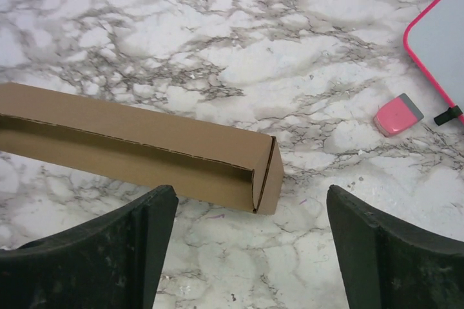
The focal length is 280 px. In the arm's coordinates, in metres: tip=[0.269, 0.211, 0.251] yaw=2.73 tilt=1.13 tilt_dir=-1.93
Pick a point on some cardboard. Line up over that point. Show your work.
Cardboard: at (69, 138)
Going straight down, the gripper lands at: (262, 201)
Offset right in the picture: about -0.169 m
Offset up in the picture: about 0.058 m
Picture right, in the arm's axes = (cos(yaw), sin(yaw)) = (cos(2.73), sin(2.73)) = (-0.916, 0.400)
Picture up, in the arm's axes = (-sin(yaw), cos(yaw)) = (-0.400, -0.916)
Move = offset right * picture right + offset up * picture up = -0.169 * (-0.916, 0.400) + 0.058 * (-0.400, -0.916) = (0.132, -0.121) m
Target = tip + move = (0.269, 0.211) + (0.132, -0.121) = (0.401, 0.090) m
Length of the move = sqrt(0.132^2 + (-0.121)^2) = 0.179 m
Lined up before moving (within 0.02 m)? 0.179 >= 0.02, so no
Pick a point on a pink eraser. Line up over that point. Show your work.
Pink eraser: at (399, 115)
Going straight down, the gripper lands at: (262, 201)
Offset right in the picture: about 0.166 m
Offset up in the picture: about 0.126 m
Picture right, in the arm's axes = (cos(yaw), sin(yaw)) = (cos(2.73), sin(2.73)) = (-0.916, 0.400)
Picture up, in the arm's axes = (-sin(yaw), cos(yaw)) = (-0.400, -0.916)
Move = offset right * picture right + offset up * picture up = 0.166 * (-0.916, 0.400) + 0.126 * (-0.400, -0.916) = (-0.202, -0.049) m
Target = tip + move = (0.269, 0.211) + (-0.202, -0.049) = (0.067, 0.162) m
Length of the move = sqrt((-0.202)^2 + (-0.049)^2) = 0.208 m
Lined up before moving (within 0.02 m)? 0.208 >= 0.02, so no
